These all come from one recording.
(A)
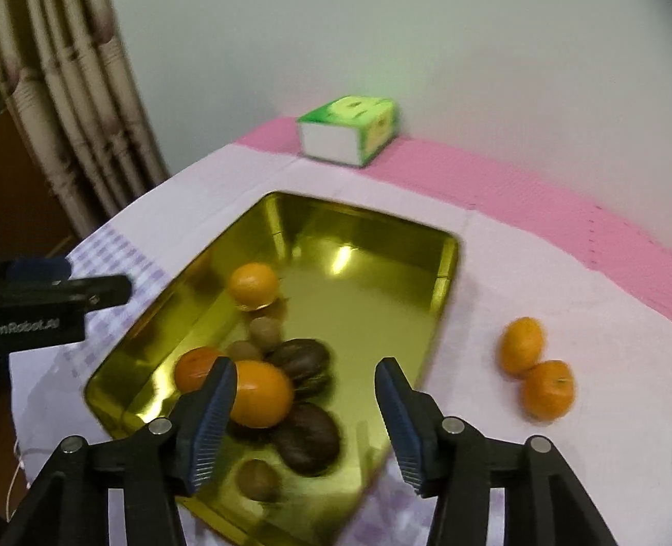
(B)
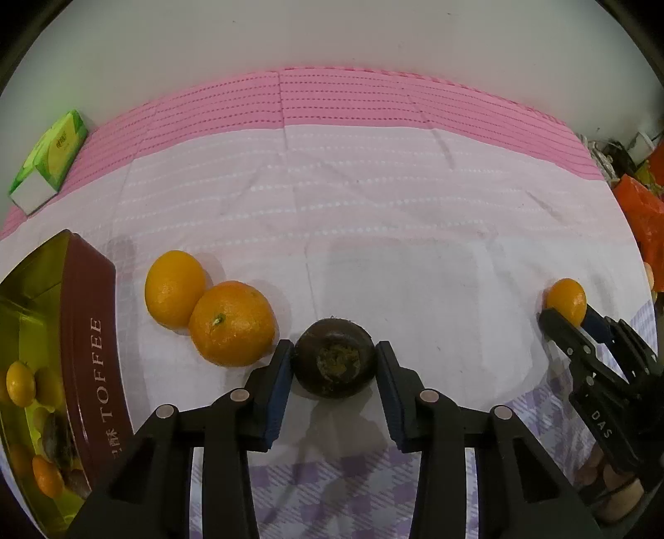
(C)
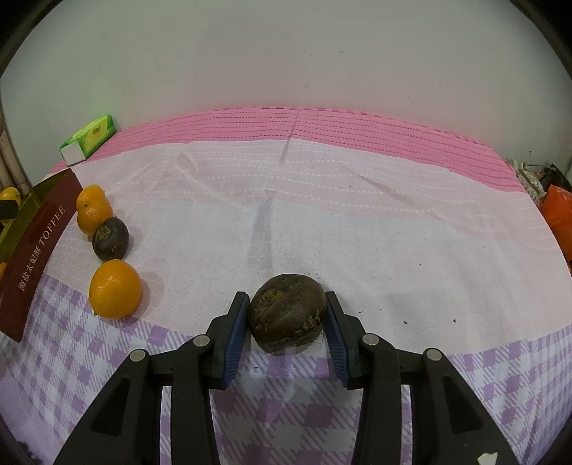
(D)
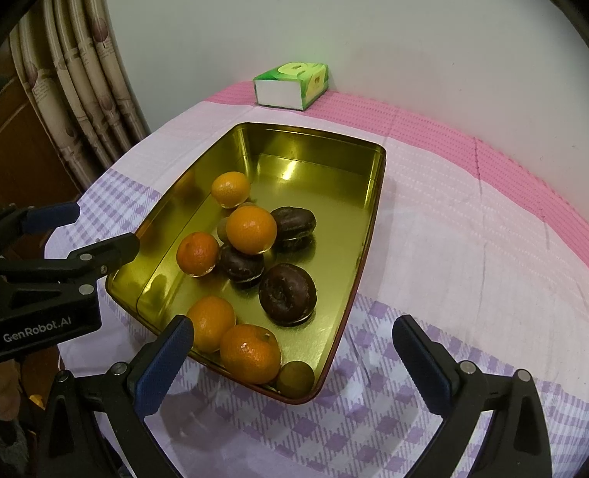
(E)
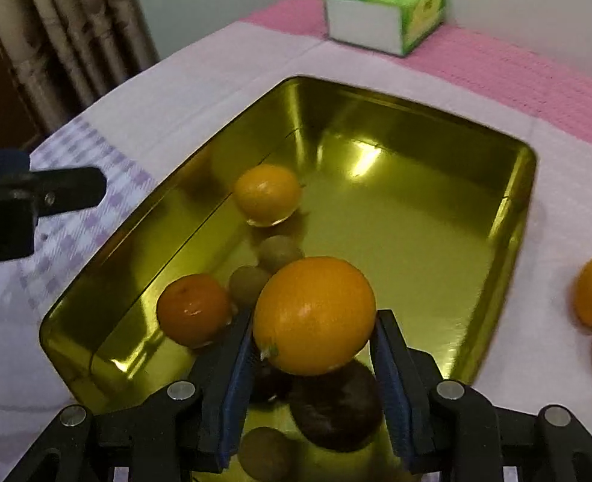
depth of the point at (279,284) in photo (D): 15.5 centimeters
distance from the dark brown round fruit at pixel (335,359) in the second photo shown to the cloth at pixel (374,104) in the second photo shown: 24.1 centimeters
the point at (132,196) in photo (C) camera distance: 19.4 centimeters
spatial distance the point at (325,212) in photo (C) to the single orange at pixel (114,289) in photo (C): 15.6 centimeters
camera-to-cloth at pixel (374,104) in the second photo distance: 21.1 centimeters
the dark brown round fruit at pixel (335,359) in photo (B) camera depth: 10.2 centimeters
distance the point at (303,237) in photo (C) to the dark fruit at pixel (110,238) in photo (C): 14.8 centimeters
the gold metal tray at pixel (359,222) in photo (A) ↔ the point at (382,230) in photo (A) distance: 2.0 centimeters
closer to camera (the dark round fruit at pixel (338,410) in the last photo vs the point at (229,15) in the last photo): The dark round fruit at pixel (338,410) in the last photo
